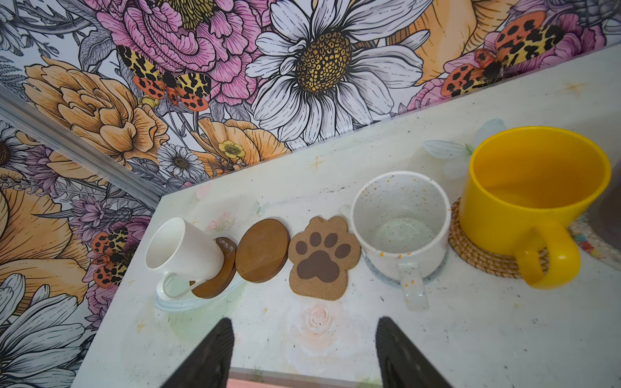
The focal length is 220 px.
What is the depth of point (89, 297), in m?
0.538
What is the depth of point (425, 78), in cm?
37.6
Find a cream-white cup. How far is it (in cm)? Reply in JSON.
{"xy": [184, 253], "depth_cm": 32.2}
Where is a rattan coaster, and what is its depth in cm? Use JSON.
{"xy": [496, 264], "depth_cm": 23.4}
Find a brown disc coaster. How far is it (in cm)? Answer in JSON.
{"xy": [264, 244], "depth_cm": 38.3}
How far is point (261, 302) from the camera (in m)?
0.340
